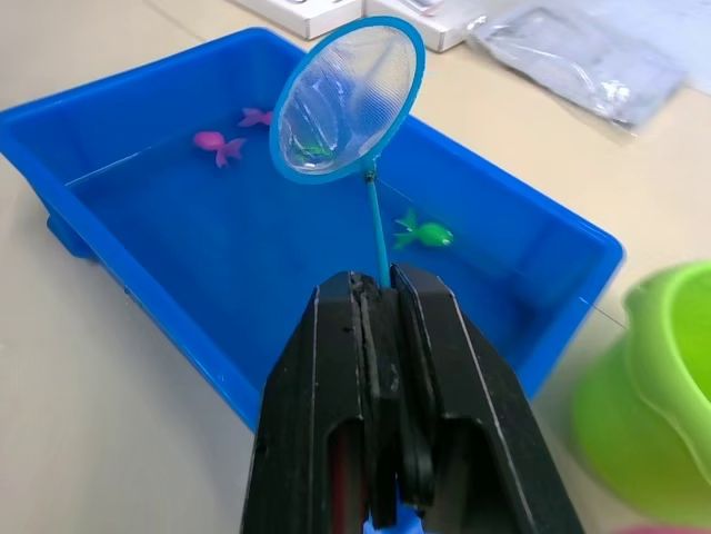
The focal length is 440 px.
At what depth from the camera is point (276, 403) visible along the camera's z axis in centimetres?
6.0

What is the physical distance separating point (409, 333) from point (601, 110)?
516mm

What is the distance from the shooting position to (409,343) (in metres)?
0.068

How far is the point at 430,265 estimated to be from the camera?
0.288m

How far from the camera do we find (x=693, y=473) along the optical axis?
0.167 m

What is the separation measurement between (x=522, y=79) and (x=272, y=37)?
0.316m

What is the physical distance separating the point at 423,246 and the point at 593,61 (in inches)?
14.87

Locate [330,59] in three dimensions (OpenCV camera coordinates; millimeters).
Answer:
(-11, -87, 185)

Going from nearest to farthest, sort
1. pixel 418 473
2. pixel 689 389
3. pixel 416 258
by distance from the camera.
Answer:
pixel 418 473
pixel 689 389
pixel 416 258

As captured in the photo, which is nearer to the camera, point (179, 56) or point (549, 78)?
point (179, 56)

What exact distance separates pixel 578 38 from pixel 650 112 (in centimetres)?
13.4

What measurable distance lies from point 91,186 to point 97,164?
0.059 feet

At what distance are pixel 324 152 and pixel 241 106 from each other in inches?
8.54

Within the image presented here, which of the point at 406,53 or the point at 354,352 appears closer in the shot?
the point at 354,352

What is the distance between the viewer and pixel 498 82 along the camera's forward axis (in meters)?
0.505

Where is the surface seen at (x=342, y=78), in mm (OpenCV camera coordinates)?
(-6, -78, 184)

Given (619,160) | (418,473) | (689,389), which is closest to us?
(418,473)

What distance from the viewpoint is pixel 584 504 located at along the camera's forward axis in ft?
0.711

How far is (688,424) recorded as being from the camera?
0.154 metres

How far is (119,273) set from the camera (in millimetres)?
201

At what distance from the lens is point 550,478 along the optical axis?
0.178 ft

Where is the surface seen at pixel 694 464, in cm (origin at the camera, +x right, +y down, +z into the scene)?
(12.8, 7.6, 16.3)
